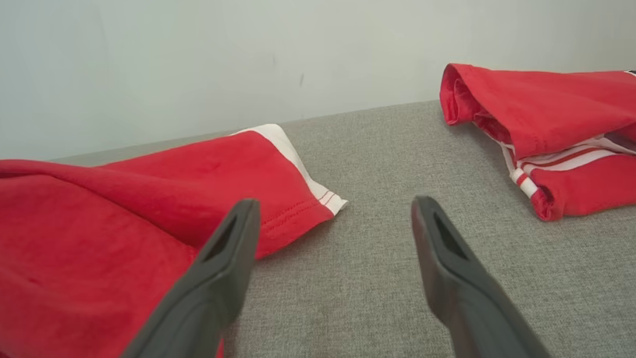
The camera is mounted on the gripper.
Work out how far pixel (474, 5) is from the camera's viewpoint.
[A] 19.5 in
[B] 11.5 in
[A]
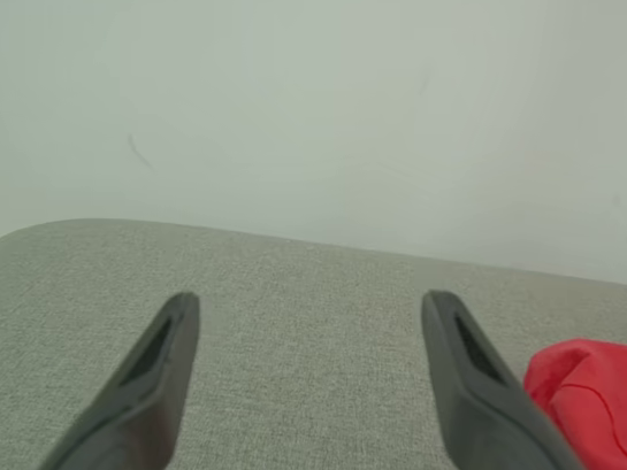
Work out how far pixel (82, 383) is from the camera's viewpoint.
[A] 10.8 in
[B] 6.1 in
[A]
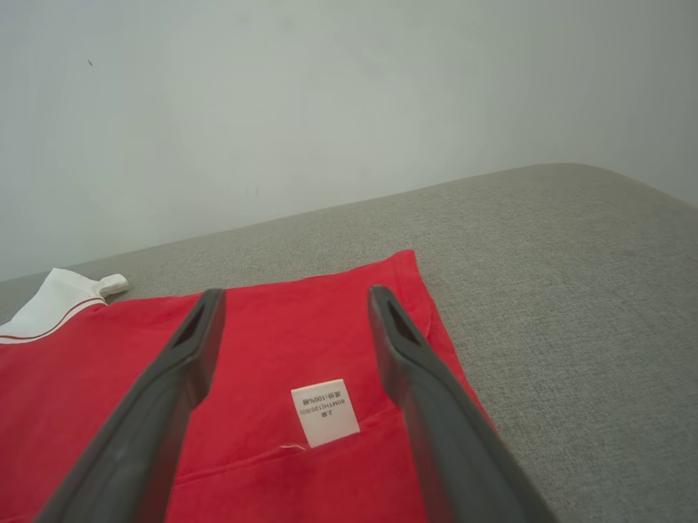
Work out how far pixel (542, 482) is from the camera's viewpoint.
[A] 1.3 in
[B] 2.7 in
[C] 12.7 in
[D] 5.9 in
[D]
